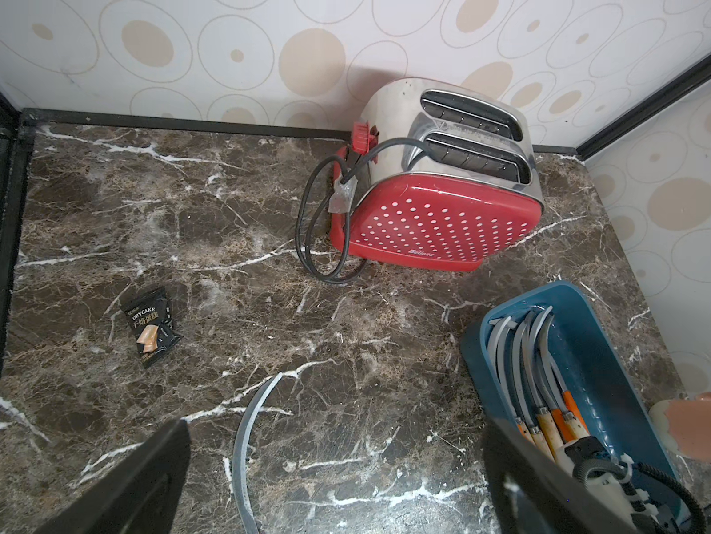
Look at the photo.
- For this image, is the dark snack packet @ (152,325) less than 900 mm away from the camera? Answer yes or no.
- yes
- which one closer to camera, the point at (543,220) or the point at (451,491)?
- the point at (451,491)
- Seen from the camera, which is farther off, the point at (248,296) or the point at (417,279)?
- the point at (417,279)
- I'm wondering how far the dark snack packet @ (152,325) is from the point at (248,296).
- about 120 mm
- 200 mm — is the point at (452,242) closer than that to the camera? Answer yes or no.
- no
